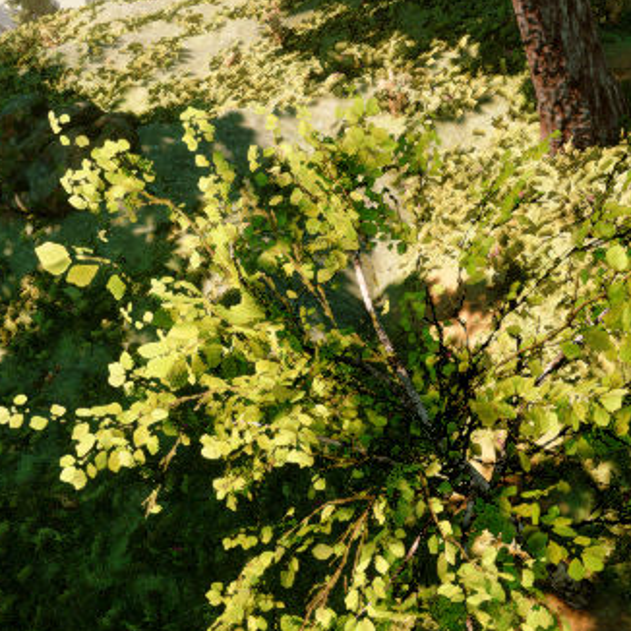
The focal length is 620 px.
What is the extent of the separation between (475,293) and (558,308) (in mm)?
1444

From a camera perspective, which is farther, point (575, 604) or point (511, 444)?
point (575, 604)

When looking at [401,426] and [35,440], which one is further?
[35,440]

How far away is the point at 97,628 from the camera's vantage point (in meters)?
7.27

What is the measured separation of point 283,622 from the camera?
131 inches

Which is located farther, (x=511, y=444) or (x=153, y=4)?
(x=153, y=4)

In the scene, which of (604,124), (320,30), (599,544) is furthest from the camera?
(320,30)

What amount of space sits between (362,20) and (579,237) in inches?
564

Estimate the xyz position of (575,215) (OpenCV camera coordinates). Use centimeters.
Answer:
(389, -140, 937)

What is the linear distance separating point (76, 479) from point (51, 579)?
5.85 meters

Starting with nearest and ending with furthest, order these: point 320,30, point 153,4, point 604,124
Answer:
1. point 604,124
2. point 320,30
3. point 153,4

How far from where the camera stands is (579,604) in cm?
563

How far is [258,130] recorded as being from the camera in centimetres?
1329

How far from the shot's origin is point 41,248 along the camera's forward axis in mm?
2428

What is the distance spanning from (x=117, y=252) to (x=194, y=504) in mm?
5783

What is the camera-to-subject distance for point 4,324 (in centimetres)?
1189

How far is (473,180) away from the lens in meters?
11.5

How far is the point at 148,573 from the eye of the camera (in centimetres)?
739

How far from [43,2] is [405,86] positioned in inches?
1816

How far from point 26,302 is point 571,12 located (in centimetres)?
1028

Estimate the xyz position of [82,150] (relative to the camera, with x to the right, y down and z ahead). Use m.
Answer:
(-4.27, -2.92, 12.27)

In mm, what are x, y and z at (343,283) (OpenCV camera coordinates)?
(516, -465, 10960)

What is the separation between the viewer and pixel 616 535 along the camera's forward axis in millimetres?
5896
